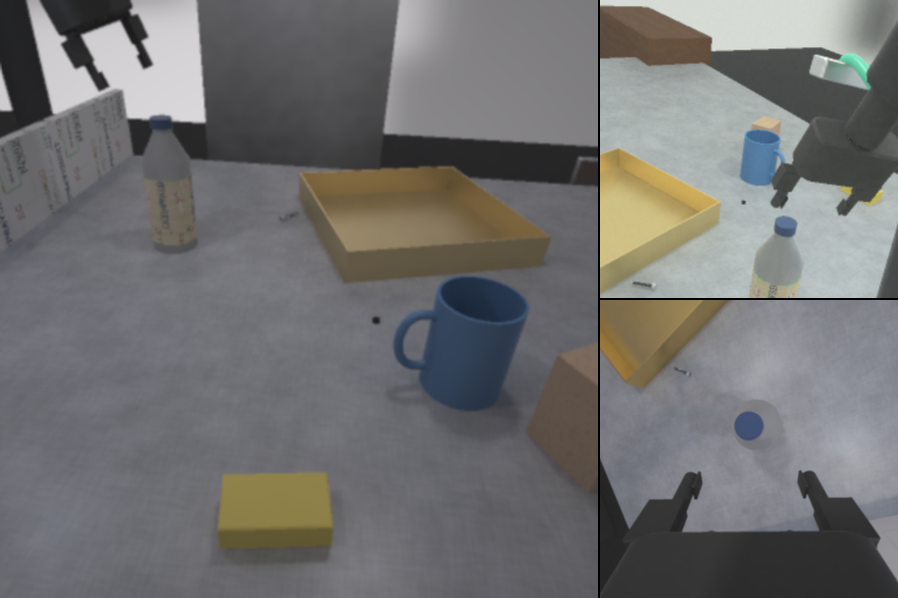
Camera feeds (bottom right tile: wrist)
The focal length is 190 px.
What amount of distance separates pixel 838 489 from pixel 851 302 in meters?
0.34

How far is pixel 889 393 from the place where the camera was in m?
0.34

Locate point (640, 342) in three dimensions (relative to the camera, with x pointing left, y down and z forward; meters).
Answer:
(0.235, -0.229, 0.400)

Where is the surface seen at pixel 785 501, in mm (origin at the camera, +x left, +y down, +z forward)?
(-76, 111, 395)

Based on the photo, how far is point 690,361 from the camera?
0.39 meters

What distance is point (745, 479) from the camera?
0.40 metres

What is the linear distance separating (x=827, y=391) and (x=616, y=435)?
0.48 metres

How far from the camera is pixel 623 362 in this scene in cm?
40.6

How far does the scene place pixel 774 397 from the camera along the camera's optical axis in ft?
1.21

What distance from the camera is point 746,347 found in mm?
366

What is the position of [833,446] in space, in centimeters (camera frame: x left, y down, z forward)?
(-16.4, -0.5, 36.3)

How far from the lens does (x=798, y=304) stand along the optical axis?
341 mm

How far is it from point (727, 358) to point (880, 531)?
0.43 metres

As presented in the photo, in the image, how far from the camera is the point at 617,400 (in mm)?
432

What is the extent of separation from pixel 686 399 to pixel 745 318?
197 millimetres

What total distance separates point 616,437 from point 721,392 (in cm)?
28.3

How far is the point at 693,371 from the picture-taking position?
1.283ft
